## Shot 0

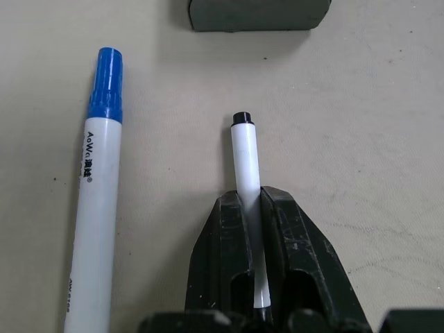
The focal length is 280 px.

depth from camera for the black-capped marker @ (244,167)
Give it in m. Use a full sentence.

As far as I can tell, the black-capped marker @ (244,167) is 0.100 meters from the camera.

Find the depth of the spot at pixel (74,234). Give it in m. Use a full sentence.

The distance from the camera to the spot at pixel (74,234) is 0.094 meters.

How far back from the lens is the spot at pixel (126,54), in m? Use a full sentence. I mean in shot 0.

The spot at pixel (126,54) sits 0.123 meters from the camera.

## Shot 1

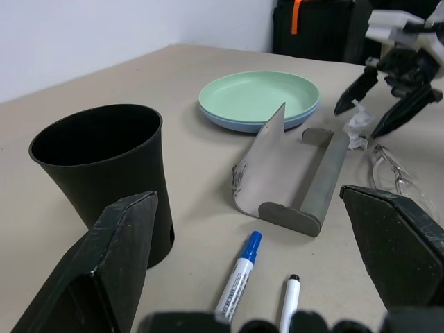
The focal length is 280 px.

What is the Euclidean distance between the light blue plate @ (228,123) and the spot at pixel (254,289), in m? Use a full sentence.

In the real scene, the light blue plate @ (228,123) and the spot at pixel (254,289) are separated by 0.233 meters, point to point.

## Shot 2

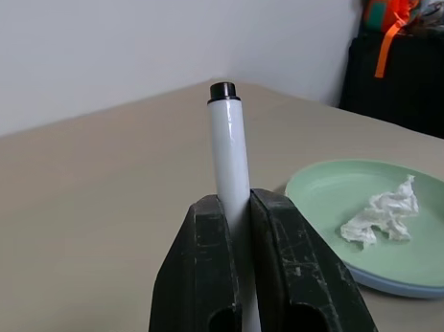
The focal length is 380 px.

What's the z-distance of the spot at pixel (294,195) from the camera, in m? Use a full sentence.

The spot at pixel (294,195) has a depth from the camera of 0.394 meters.

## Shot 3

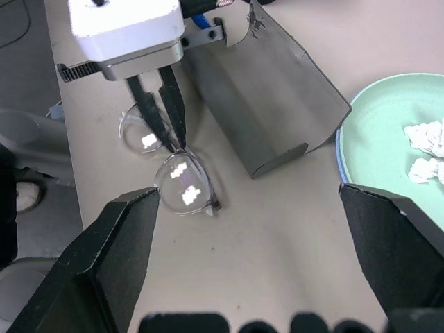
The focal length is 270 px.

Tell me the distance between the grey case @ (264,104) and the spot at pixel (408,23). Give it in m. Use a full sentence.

The segment joining the grey case @ (264,104) and the spot at pixel (408,23) has a length of 0.225 meters.

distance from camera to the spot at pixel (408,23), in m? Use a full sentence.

The spot at pixel (408,23) is at a depth of 0.328 meters.

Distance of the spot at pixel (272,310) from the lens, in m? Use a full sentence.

From where the picture was taken, the spot at pixel (272,310) is about 0.209 meters away.

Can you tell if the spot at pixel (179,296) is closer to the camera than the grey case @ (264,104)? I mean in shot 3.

Yep

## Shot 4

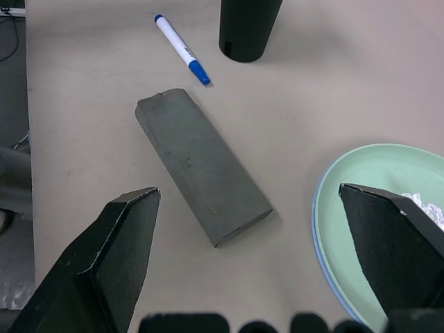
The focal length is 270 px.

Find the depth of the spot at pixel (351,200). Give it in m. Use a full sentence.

Along the camera's viewing axis, the spot at pixel (351,200) is 0.097 meters out.

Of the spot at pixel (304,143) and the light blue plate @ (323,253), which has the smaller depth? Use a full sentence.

Of the spot at pixel (304,143) and the light blue plate @ (323,253), the camera is closer to the light blue plate @ (323,253).

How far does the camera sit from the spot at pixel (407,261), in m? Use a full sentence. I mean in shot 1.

The spot at pixel (407,261) lies at roughly 0.068 meters from the camera.

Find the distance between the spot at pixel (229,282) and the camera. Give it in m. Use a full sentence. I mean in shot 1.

From the lens, the spot at pixel (229,282) is about 0.205 meters away.

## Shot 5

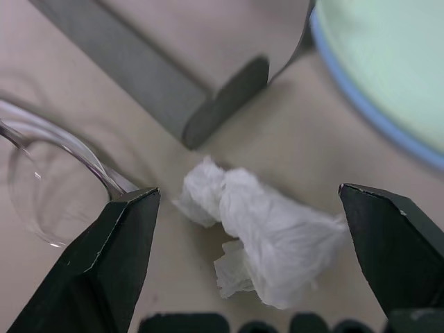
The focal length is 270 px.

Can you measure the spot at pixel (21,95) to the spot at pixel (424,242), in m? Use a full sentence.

The real-world distance between the spot at pixel (21,95) and the spot at pixel (424,242) is approximately 0.196 meters.

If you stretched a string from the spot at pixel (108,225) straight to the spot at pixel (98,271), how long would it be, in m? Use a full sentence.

The estimated distance from the spot at pixel (98,271) to the spot at pixel (108,225) is 0.013 meters.

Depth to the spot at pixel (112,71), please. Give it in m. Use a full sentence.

The scene depth at the spot at pixel (112,71) is 0.154 meters.

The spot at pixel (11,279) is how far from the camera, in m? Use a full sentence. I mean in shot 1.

Along the camera's viewing axis, the spot at pixel (11,279) is 0.223 meters out.

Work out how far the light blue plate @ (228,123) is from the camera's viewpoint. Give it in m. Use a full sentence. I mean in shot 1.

The range from the camera to the light blue plate @ (228,123) is 0.382 meters.

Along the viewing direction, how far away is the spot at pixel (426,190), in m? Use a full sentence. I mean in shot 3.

Relative to the camera, the spot at pixel (426,190) sits at a depth of 0.243 meters.

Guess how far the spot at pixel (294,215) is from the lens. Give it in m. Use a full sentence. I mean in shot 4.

The spot at pixel (294,215) sits 0.249 meters from the camera.

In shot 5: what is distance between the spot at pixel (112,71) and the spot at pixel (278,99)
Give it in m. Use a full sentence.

The segment joining the spot at pixel (112,71) and the spot at pixel (278,99) has a length of 0.094 meters.

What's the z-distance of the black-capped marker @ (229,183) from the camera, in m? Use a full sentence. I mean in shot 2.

The black-capped marker @ (229,183) sits 0.094 meters from the camera.

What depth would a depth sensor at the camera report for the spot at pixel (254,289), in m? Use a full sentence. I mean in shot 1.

The camera sees the spot at pixel (254,289) at a depth of 0.209 meters.

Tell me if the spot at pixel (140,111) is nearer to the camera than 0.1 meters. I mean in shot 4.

Nope

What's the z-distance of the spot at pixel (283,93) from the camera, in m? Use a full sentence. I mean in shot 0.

The camera is separated from the spot at pixel (283,93) by 0.120 meters.

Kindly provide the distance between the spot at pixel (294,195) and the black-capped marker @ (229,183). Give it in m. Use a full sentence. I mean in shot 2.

Going straight from the spot at pixel (294,195) to the black-capped marker @ (229,183) covers 0.309 meters.

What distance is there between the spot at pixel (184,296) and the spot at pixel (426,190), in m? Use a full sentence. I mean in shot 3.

The 3D distance between the spot at pixel (184,296) and the spot at pixel (426,190) comes to 0.230 meters.

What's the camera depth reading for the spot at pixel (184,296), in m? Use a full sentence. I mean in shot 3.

The spot at pixel (184,296) sits 0.212 meters from the camera.

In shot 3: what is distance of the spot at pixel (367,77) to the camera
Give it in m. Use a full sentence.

The spot at pixel (367,77) appears at a camera distance of 0.298 meters.

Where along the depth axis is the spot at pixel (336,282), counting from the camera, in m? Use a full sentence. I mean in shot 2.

As far as I can tell, the spot at pixel (336,282) is 0.066 meters from the camera.

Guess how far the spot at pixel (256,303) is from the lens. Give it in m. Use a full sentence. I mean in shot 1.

The distance between the lens and the spot at pixel (256,303) is 0.199 meters.

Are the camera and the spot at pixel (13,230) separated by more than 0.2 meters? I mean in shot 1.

Yep

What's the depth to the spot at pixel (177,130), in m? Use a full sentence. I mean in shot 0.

The camera sees the spot at pixel (177,130) at a depth of 0.114 meters.

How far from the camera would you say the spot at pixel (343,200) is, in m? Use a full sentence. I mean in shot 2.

The camera is separated from the spot at pixel (343,200) by 0.405 meters.

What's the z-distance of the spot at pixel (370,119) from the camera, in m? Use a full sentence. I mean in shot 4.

The depth of the spot at pixel (370,119) is 0.323 meters.

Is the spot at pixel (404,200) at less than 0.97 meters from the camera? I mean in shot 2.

Yep

